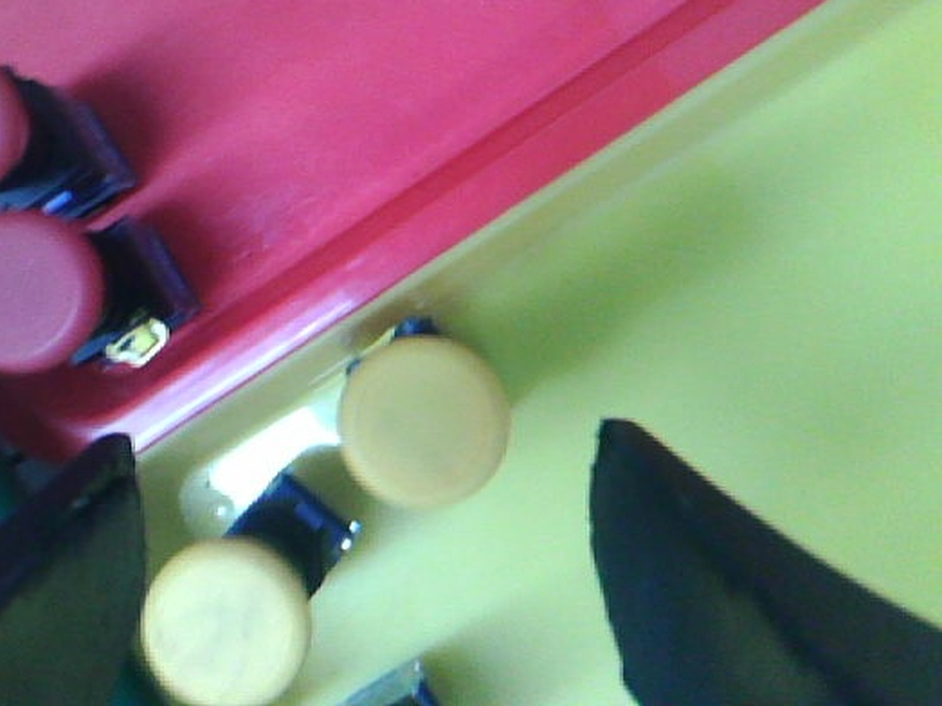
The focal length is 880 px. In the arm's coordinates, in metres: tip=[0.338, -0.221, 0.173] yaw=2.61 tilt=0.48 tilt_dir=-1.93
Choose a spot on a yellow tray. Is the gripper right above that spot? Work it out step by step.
Yellow tray: at (723, 283)
Spot straight below the gripper: (412, 440)
Gap right in the picture ≈ 0.088 m
Gap up in the picture ≈ 0.038 m
Picture right, in the arm's axes = (cos(yaw), sin(yaw)) = (cos(2.61), sin(2.61)) = (-0.862, 0.507)
Picture up, in the arm's axes = (-sin(yaw), cos(yaw)) = (-0.507, -0.862)
Move = gap right × picture right + gap up × picture up = 0.088 × (-0.862, 0.507) + 0.038 × (-0.507, -0.862) = (-0.095, 0.012) m
Goal = tip + move = (0.338, -0.221) + (-0.095, 0.012) = (0.243, -0.209) m
Distance to move = √((-0.095)² + 0.012²) = 0.096 m
Lined up (within 0.02 m)? 0.096 ≥ 0.02, so no
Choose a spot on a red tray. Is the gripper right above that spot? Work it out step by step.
Red tray: at (343, 49)
Spot straight below the gripper: (412, 440)
Gap right in the picture ≈ -0.022 m
Gap up in the picture ≈ 0.112 m
Picture right, in the arm's axes = (cos(yaw), sin(yaw)) = (cos(2.61), sin(2.61)) = (-0.862, 0.507)
Picture up, in the arm's axes = (-sin(yaw), cos(yaw)) = (-0.507, -0.862)
Move = gap right × picture right + gap up × picture up = -0.022 × (-0.862, 0.507) + 0.112 × (-0.507, -0.862) = (-0.038, -0.108) m
Goal = tip + move = (0.338, -0.221) + (-0.038, -0.108) = (0.300, -0.329) m
Distance to move = √((-0.038)² + (-0.108)²) = 0.114 m
Lined up (within 0.02 m)? 0.114 ≥ 0.02, so no
